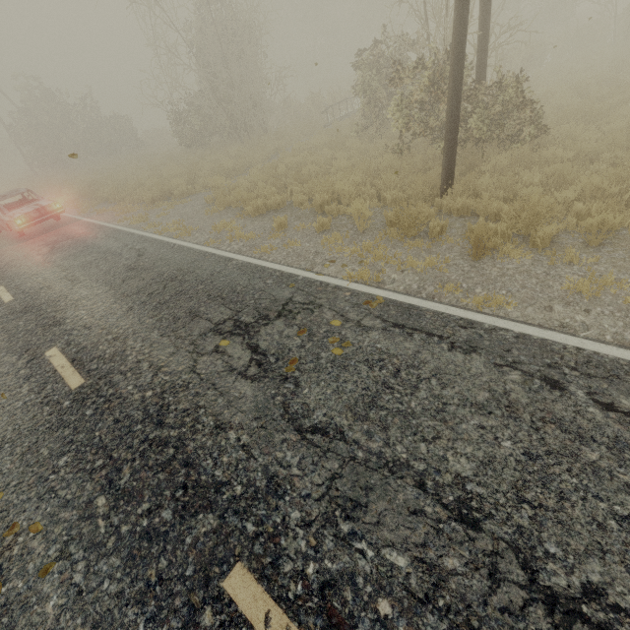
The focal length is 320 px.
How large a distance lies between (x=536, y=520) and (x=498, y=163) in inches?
312

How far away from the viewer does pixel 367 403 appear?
3242 mm

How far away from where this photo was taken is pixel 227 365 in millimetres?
4090

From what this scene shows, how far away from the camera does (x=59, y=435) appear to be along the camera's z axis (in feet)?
12.3

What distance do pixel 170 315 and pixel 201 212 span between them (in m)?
6.50

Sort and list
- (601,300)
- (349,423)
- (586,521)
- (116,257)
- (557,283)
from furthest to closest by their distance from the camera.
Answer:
1. (116,257)
2. (557,283)
3. (601,300)
4. (349,423)
5. (586,521)

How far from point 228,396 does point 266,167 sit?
10.4m

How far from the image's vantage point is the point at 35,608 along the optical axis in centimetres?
242

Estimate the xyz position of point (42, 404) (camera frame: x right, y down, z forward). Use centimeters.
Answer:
(-367, 120, 425)

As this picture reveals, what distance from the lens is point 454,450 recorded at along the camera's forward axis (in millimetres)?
2699

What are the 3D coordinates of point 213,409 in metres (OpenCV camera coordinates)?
(-1.15, 1.07, 3.56)

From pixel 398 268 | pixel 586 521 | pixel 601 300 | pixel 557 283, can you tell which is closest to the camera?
pixel 586 521

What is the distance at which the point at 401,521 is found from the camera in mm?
2365

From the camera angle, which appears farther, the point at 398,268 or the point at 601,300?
the point at 398,268

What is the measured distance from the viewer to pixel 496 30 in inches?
991

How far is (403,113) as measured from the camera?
884cm

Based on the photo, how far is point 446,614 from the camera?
1935 millimetres

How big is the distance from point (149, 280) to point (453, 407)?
249 inches

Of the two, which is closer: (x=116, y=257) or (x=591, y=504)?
(x=591, y=504)

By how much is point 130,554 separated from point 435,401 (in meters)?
2.96

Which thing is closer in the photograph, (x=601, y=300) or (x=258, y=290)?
(x=601, y=300)
